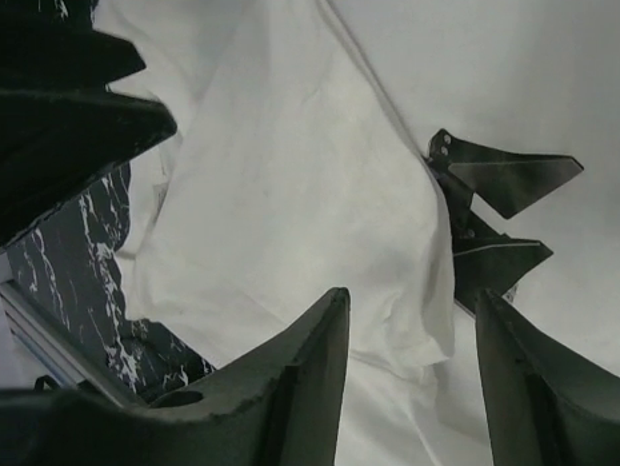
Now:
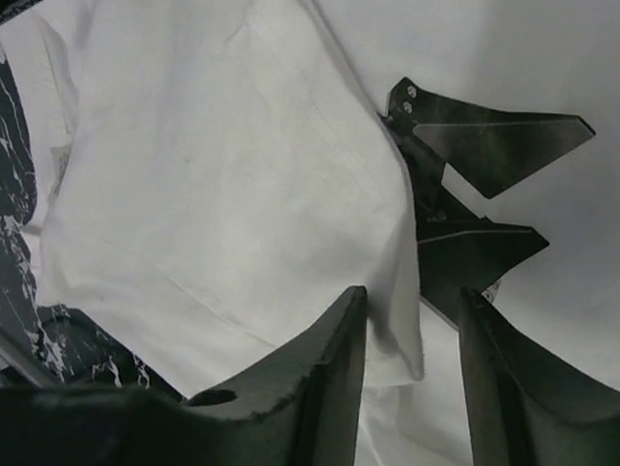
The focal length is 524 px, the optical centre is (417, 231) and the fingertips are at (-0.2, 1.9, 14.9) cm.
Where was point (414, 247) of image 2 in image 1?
[450, 259]
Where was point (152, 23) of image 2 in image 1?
[245, 88]
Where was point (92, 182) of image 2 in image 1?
[184, 212]
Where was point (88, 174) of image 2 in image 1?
[182, 206]
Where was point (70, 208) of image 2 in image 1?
[163, 235]
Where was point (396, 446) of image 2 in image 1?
[436, 427]
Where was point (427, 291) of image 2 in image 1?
[461, 294]
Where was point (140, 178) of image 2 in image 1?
[225, 208]
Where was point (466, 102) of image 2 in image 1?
[488, 146]
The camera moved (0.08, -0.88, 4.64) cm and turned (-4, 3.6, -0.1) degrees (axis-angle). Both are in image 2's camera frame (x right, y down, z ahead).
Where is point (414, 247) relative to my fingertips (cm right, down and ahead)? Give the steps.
Match in image 1: (450, 259)
Lens distortion: small
With the camera's turn undone = (450, 259) rotated by (4, -3.6, 0.1) degrees = (417, 222)
Shift in y = 222 − 247 = -25 px
Pixels from centre = 222 − 231 = -9 px
Depth = (focal length × move down − pixels from centre × move ahead) ÷ shift = (524 × (-0.88) − (-9) × 4.64) ÷ (-25) = (-461.12 − (-41.76)) ÷ (-25) = -419.36 ÷ (-25) = 16.8 cm
Right of the camera = (x − centre x) × depth ÷ focal length = (414 − 417) × 16.8 ÷ 524 = -0.1 cm
Down from the camera = (y − centre y) × depth ÷ focal length = (247 − 231) × 16.8 ÷ 524 = 0.5 cm
Offset = (right, down, depth) − fingertips = (-0.1, 0.5, 16.8) − (-0.2, 1.9, 14.9) = (0.1, -1.4, 1.9) cm
If I closed now, would that point be between the fingertips? no
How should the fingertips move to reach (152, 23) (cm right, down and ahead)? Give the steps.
Match in image 1: (245, 88)
Lens distortion: small
With the camera's turn undone = (245, 88) rotated by (4, -3.6, 0.1) degrees = (204, 44)
Shift in x = 204 − 152 = 52 px
Pixels from centre = 204 − 417 = -213 px
Depth = (focal length × move right − pixels from centre × move ahead) ÷ shift = (524 × 0.08 − (-213) × 4.64) ÷ 52 = (41.92 − (-988.32)) ÷ 52 = 1030.24 ÷ 52 = 19.8 cm
Right of the camera ≈ -10.1 cm
Down from the camera ≈ -8.0 cm
Offset = (right, down, depth) − fingertips = (-10.1, -8.0, 19.8) − (-0.2, 1.9, 14.9) = (-9.9, -9.9, 4.9) cm
If I closed now, would that point be between the fingertips? no
